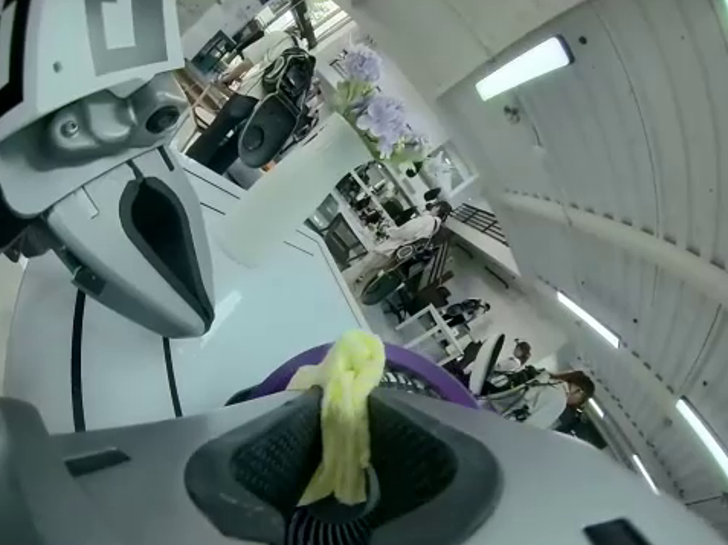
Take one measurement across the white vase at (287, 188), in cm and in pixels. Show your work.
Physical size ≈ 7.9 cm
Opposite edges: (270, 171), (312, 213)
Size in pixels = √((312 − 270)² + (213 − 171)²) = 59 px
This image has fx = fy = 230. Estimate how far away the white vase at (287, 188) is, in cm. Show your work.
Distance = focal length × physical size / size in pixels = 230 × 7.9 / 59 = 30.8 cm
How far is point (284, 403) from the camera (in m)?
0.08
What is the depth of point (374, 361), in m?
0.10
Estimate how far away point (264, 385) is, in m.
0.13
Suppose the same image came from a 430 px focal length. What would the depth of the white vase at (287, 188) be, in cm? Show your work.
Distance = focal length × physical size / size in pixels = 430 × 7.9 / 59 = 57.6 cm
